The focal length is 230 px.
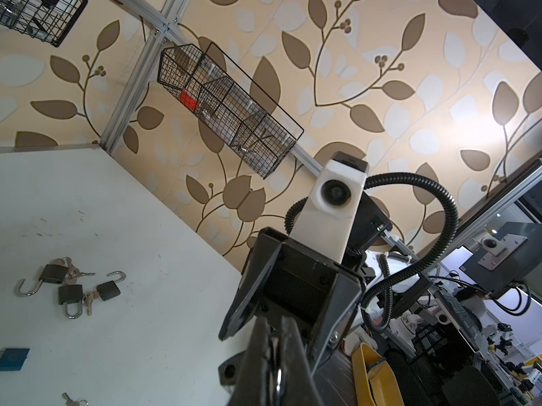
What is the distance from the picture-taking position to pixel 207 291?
616mm

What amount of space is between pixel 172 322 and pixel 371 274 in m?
0.426

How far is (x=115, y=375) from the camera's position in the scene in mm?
375

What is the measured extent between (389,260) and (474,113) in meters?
0.480

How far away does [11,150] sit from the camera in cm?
54.7

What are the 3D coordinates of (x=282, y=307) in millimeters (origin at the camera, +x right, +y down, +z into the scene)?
(10, 83, 191)

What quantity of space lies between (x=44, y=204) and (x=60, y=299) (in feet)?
0.735

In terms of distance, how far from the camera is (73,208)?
53.5cm

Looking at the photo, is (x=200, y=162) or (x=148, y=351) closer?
(x=148, y=351)

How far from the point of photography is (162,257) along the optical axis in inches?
23.54

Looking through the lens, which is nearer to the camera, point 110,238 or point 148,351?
point 148,351

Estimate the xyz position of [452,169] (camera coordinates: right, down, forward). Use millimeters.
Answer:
(519, -89, 632)

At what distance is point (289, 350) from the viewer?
7.4 centimetres

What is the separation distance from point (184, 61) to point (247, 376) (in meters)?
0.790

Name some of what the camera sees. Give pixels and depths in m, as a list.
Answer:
- wall (473, 129): 0.598 m

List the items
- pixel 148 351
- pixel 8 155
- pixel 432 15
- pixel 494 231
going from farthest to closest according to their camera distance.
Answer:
pixel 494 231 > pixel 432 15 > pixel 8 155 > pixel 148 351

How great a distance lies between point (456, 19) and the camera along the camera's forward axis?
55.1cm

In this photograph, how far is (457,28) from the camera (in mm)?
555
